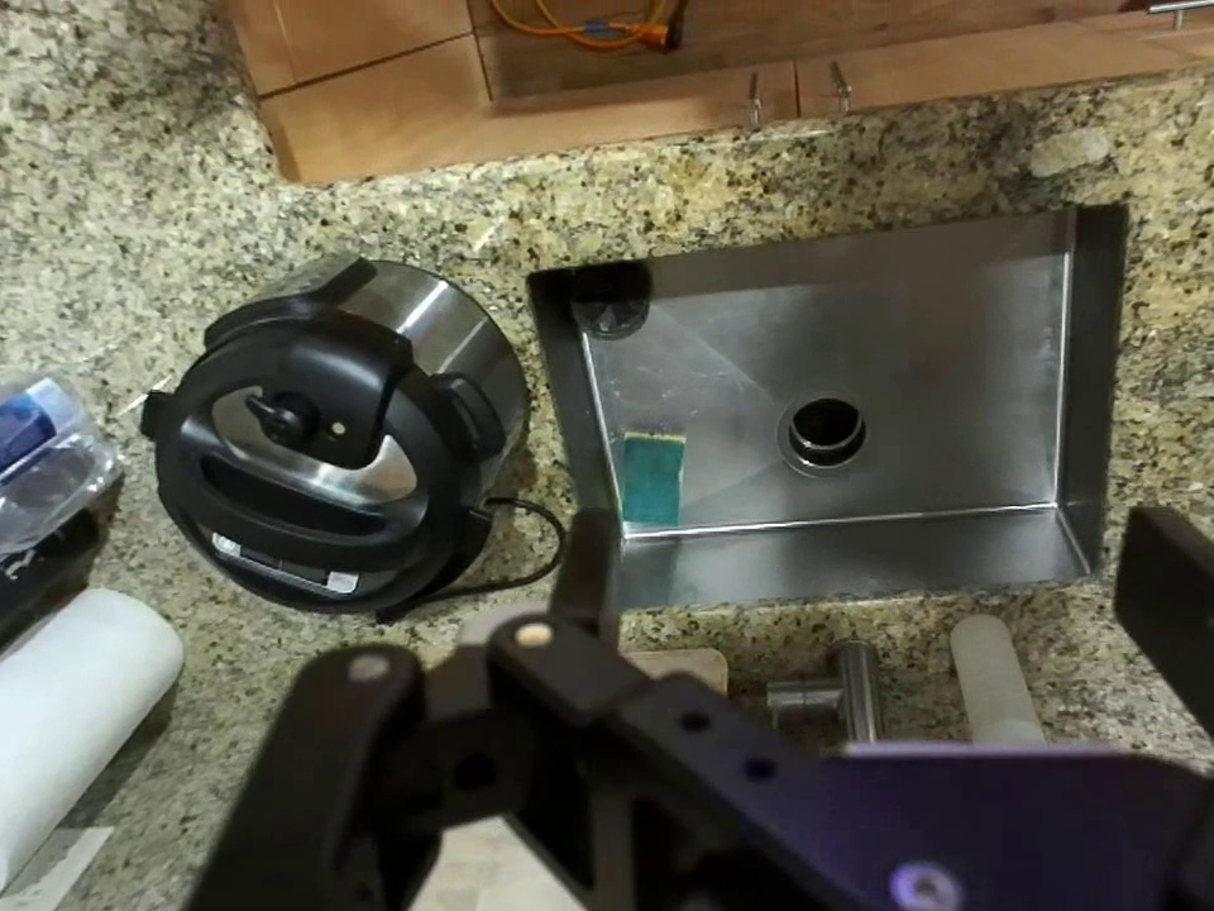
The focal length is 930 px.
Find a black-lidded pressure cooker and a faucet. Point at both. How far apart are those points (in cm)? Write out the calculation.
Black-lidded pressure cooker: pixel (319, 443), depth ≈ 62.8 cm
Faucet: pixel (860, 690), depth ≈ 92.2 cm
Difference across the image ≈ 48.0 cm
Depth difference = 92.2 − 62.8 = 29.4 cm
Distance = √(difference across the image² + depth difference²) = √(48.0² + 29.4²) = 56.3 cm
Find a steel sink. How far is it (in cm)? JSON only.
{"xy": [938, 316], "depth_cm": 98.5}
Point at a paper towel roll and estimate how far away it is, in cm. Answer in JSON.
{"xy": [28, 747], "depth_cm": 86.3}
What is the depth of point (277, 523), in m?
0.628
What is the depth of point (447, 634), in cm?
103.4
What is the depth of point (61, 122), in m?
0.780
